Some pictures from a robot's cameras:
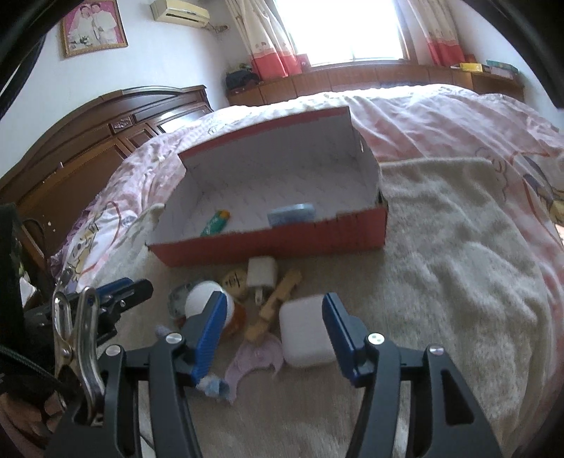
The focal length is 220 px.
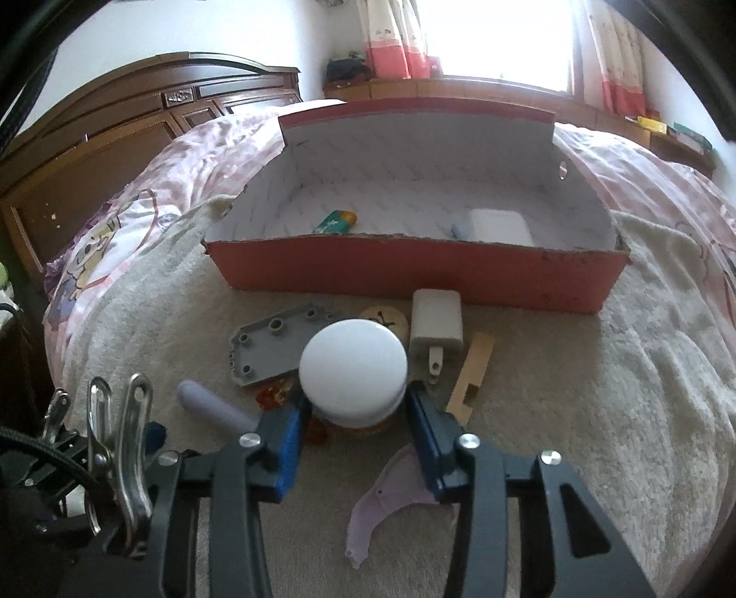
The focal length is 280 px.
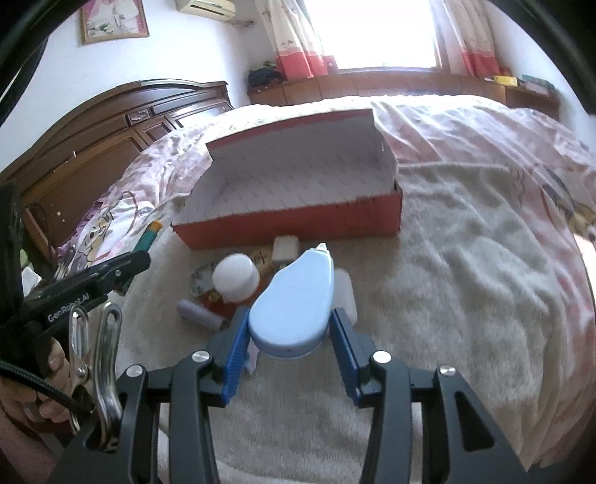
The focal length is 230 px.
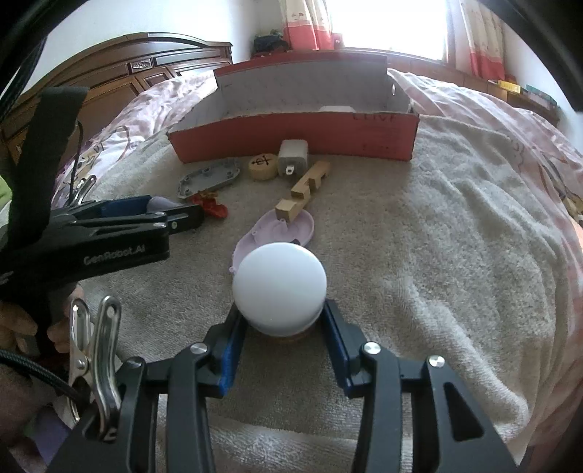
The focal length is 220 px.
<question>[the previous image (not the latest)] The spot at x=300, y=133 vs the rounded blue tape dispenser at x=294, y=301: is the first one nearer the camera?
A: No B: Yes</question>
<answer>A</answer>
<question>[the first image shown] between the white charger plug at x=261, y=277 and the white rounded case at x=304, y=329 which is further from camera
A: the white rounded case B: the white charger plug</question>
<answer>B</answer>
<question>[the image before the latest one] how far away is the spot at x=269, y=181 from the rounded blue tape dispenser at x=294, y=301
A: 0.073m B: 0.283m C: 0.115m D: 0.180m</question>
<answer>B</answer>
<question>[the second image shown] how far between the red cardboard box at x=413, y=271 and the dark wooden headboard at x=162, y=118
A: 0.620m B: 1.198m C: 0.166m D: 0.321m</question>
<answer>B</answer>
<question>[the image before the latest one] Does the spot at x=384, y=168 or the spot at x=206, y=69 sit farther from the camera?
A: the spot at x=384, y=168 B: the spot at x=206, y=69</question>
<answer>B</answer>
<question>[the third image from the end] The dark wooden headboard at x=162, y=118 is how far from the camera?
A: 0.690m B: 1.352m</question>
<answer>A</answer>
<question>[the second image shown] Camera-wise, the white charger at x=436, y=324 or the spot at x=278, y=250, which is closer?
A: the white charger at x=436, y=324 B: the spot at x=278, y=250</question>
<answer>A</answer>
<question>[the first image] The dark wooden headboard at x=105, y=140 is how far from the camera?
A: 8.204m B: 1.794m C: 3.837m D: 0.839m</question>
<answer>D</answer>
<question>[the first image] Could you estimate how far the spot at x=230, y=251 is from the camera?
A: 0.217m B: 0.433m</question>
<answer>A</answer>
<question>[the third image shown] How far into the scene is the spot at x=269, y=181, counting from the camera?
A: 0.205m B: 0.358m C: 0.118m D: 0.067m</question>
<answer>B</answer>
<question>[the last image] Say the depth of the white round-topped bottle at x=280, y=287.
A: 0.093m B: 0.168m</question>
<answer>A</answer>
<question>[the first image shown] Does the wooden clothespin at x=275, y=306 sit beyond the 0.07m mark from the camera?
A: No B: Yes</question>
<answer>B</answer>
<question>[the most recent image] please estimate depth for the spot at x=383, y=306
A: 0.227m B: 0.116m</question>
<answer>B</answer>
